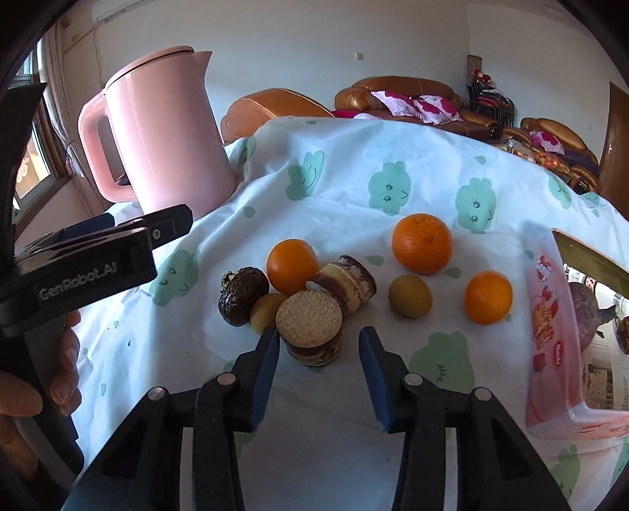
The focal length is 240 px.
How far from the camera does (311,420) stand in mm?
108

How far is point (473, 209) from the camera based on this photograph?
19.6 cm

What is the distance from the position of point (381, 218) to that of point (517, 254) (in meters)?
0.140

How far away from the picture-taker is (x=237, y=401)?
0.067 m

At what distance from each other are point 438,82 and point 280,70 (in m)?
2.158

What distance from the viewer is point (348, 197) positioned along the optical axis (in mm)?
242

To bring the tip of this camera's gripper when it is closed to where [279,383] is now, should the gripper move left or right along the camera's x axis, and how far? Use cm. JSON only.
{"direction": "left", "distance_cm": 2.3}

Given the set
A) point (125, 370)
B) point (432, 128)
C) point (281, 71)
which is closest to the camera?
point (125, 370)

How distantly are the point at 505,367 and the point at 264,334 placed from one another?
0.145 metres

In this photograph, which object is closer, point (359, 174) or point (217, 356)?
point (217, 356)

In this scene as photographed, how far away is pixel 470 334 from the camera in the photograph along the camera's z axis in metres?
0.129

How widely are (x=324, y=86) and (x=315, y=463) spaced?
2733 millimetres

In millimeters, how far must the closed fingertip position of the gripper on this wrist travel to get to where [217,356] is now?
67

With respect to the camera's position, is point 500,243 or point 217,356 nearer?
point 217,356

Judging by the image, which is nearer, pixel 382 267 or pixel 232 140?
pixel 382 267

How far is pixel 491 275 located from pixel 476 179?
0.424 feet

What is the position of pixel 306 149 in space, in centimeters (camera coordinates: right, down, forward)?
(-1.2, -14.1, 25.6)

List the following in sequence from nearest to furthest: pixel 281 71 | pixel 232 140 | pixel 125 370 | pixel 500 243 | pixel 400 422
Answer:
pixel 400 422
pixel 125 370
pixel 500 243
pixel 232 140
pixel 281 71

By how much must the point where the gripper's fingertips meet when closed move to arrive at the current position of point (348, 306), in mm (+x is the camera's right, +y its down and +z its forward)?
(16, -16, 5)

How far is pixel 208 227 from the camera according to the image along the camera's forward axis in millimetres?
221

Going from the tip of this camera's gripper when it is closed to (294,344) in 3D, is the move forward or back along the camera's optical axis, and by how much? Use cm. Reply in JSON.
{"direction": "back", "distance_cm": 1.9}

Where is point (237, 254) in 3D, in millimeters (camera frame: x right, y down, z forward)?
(-69, -14, 201)

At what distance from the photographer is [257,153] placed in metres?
0.282

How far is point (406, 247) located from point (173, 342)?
0.174 meters

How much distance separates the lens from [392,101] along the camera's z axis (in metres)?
1.781

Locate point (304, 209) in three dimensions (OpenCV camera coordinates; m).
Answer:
(-0.013, -0.062, 0.239)

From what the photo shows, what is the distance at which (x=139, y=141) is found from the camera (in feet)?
0.597
